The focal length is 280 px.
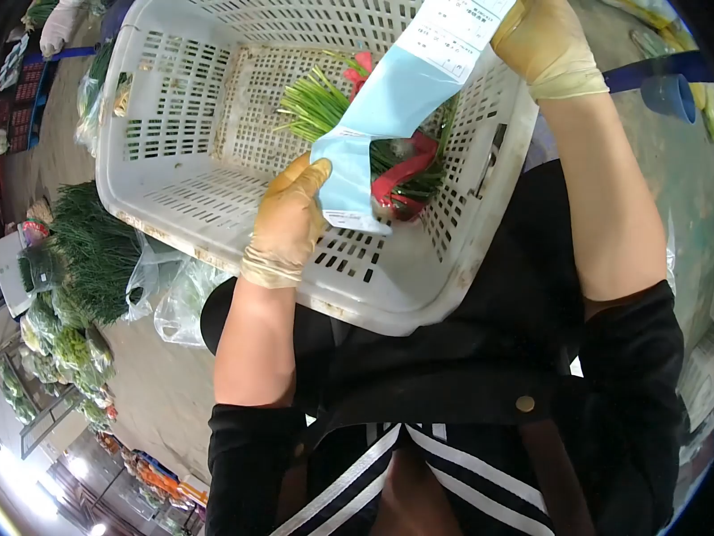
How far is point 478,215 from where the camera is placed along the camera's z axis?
0.913 feet

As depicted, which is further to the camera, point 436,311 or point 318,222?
point 436,311

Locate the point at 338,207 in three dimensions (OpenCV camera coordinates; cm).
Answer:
(-1.8, -5.8, 26.1)

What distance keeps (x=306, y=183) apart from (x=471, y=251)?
0.184 meters

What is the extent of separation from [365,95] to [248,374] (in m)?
0.281

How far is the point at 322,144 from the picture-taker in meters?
0.245

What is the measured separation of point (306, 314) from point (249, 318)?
4.39 inches

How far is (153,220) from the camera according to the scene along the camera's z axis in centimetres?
36.8

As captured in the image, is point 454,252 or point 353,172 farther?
point 454,252

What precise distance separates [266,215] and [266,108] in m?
0.528

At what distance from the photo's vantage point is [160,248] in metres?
0.487

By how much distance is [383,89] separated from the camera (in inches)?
6.63

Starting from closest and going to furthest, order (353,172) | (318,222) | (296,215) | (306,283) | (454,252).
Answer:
(296,215)
(353,172)
(318,222)
(454,252)
(306,283)

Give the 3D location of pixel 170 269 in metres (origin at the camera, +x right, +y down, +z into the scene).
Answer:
(-0.479, 0.004, 0.588)

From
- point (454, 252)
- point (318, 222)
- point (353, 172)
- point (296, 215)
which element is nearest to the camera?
point (296, 215)

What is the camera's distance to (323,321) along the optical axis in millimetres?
355

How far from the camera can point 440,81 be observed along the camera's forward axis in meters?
0.162

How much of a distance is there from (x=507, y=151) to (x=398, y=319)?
234 millimetres

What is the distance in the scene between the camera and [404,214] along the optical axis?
617 millimetres

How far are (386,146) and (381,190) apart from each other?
0.105 meters

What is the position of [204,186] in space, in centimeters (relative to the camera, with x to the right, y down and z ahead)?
(-35.0, -18.9, 54.4)

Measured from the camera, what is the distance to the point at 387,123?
194 millimetres
